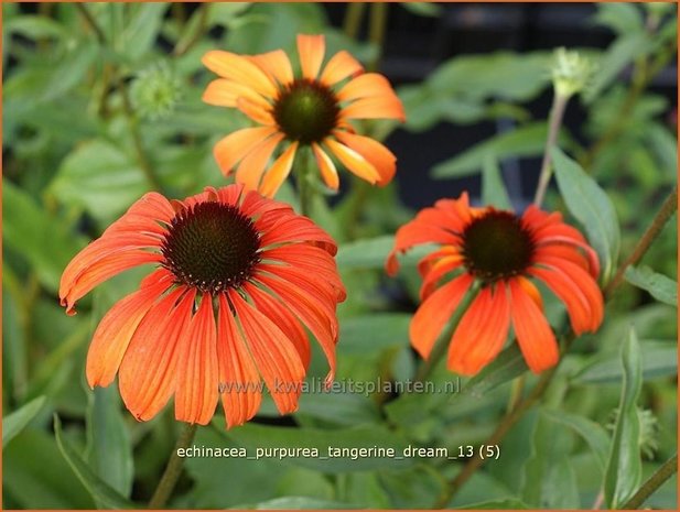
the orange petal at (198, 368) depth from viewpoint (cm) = 40.4
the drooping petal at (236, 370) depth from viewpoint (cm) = 40.6
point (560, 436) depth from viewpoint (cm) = 56.3
